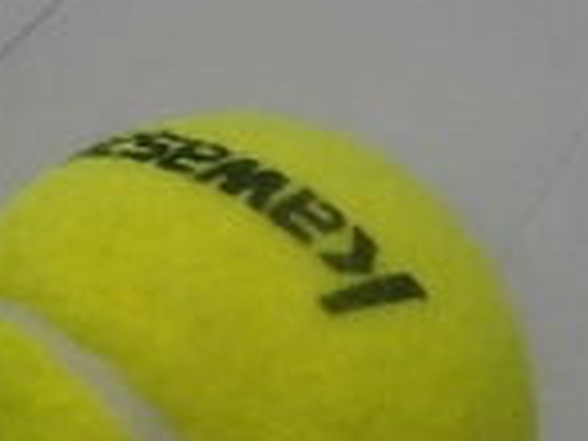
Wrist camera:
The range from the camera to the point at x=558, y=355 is 14.1cm.
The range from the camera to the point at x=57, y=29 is 15.8cm.
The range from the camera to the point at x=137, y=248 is 7.8cm.
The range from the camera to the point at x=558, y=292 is 14.7cm.
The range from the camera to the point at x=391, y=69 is 16.4cm.
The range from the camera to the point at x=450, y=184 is 15.4cm.
